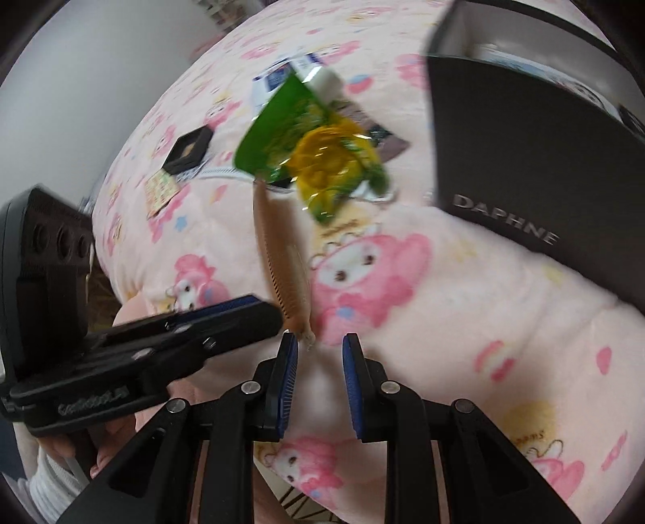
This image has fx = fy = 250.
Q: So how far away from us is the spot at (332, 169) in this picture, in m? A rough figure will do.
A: Estimated at 0.17 m.
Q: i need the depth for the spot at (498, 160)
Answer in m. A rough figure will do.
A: The spot at (498, 160) sits about 0.08 m away.
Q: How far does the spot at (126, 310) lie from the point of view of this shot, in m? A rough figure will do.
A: Estimated at 0.26 m.
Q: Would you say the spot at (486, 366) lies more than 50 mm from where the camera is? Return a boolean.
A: True
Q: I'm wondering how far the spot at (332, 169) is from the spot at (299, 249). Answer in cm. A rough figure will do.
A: Roughly 6 cm in a straight line.
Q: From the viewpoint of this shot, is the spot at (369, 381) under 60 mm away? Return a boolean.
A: False
